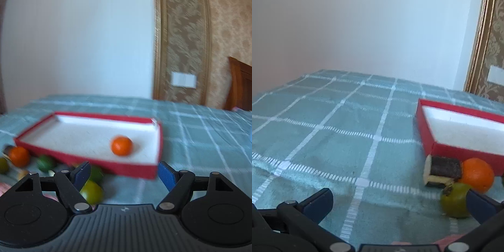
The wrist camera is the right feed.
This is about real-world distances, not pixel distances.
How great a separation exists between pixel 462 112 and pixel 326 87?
32.1 cm

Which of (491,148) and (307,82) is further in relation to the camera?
(307,82)

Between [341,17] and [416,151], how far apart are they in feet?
2.467

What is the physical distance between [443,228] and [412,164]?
97 millimetres

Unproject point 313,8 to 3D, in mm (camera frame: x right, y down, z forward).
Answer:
(-291, -511, 738)

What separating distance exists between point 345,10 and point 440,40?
1.511ft

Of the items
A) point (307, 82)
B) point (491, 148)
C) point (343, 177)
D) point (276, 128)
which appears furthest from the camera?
point (307, 82)

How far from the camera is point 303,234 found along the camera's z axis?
6.8cm

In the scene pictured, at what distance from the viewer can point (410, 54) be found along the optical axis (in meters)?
0.885

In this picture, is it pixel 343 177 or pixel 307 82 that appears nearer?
pixel 343 177

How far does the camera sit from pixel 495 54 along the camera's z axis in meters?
0.839

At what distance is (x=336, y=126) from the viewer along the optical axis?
0.305 meters

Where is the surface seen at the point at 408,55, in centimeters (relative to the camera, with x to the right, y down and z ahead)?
(13.4, -32.7, 88.5)

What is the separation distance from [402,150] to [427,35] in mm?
773

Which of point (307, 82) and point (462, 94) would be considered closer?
point (307, 82)

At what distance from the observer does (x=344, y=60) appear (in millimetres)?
858

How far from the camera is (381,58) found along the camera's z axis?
2.868ft

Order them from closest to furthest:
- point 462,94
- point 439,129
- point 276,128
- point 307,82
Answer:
point 276,128, point 439,129, point 307,82, point 462,94

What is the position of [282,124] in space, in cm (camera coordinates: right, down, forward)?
(-14.7, -0.5, 28.6)

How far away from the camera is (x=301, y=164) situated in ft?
0.668

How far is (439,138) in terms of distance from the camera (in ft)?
0.999

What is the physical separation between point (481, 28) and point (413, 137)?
788mm

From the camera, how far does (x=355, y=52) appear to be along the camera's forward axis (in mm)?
850
